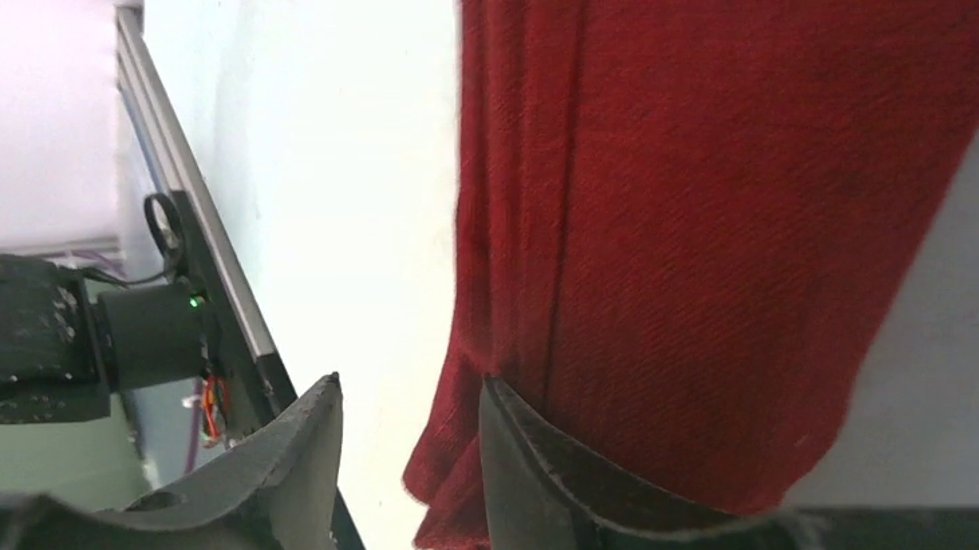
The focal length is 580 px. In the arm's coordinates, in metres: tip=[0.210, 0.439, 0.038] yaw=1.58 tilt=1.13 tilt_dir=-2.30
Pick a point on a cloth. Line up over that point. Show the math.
Cloth: pixel (713, 143)
Spot straight below the gripper: (460, 375)
Error right in the picture ≈ 0.064 m
Error up in the picture ≈ 0.057 m
Picture right, in the arm's axes = (cos(yaw), sin(yaw)) = (cos(1.58), sin(1.58)) = (-0.009, 1.000)
Picture up, in the arm's axes = (-sin(yaw), cos(yaw)) = (-1.000, -0.009)
Move = error right * picture right + error up * picture up = 0.064 * (-0.009, 1.000) + 0.057 * (-1.000, -0.009) = (-0.058, 0.063) m
New position = tip + move = (0.210, 0.439) + (-0.058, 0.063) = (0.152, 0.502) m
Distance to move = sqrt((-0.058)^2 + 0.063^2) = 0.086 m
Lined up before moving (within 0.02 m)? 0.086 >= 0.02, so no
